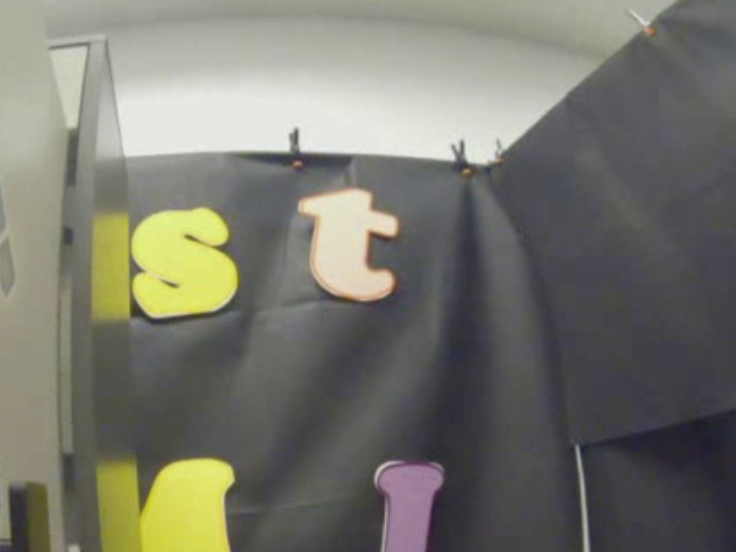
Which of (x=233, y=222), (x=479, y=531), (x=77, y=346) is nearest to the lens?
(x=77, y=346)

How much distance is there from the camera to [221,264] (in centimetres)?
102.4

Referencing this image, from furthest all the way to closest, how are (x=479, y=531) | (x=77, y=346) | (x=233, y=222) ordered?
(x=233, y=222) → (x=479, y=531) → (x=77, y=346)

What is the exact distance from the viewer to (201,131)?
1277 millimetres

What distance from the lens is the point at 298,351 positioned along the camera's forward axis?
95.1 cm

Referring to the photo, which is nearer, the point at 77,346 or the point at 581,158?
the point at 77,346

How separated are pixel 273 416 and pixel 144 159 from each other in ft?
2.300

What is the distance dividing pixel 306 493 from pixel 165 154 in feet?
2.835

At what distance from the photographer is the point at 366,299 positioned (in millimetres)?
1055

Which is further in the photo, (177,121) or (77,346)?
(177,121)

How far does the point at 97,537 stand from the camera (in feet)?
0.918

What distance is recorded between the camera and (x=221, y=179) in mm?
1165

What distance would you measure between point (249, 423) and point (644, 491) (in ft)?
2.259

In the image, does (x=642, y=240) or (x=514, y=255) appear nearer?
(x=642, y=240)

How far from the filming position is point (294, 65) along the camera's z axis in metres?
1.526

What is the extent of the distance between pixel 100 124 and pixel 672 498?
95.4cm

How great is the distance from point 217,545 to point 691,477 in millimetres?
768

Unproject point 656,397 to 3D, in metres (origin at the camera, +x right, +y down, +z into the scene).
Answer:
(0.488, 0.182, 0.829)

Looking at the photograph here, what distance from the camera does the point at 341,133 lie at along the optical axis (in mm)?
1370

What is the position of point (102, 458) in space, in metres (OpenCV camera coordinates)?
(-0.177, 0.135, 0.325)

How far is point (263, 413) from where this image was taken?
87.8 cm

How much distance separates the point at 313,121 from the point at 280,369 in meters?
0.774

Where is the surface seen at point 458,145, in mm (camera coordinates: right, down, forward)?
(243, -382, 1399)
